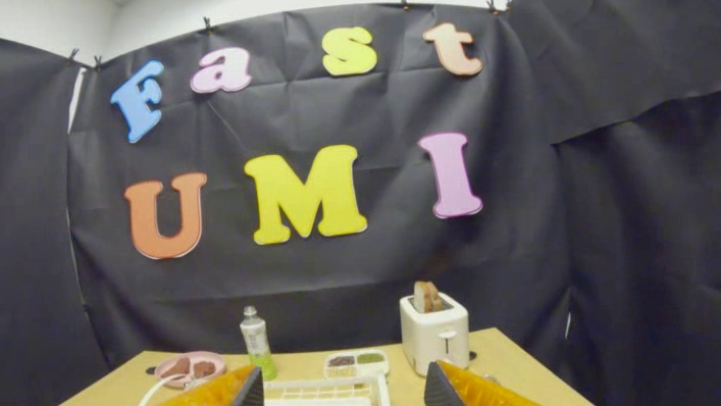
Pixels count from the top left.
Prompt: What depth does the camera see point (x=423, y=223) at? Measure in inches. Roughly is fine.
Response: About 39 in.

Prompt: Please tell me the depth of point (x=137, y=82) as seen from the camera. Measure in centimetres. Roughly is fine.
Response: About 97 cm.

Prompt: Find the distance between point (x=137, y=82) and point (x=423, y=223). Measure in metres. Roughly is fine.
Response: About 1.22 m.

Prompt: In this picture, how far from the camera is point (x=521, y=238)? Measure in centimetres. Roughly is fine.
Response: About 99 cm.

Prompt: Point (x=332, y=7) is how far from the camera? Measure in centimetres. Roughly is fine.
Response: About 106 cm.

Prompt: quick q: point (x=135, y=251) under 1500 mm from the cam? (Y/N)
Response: Y.

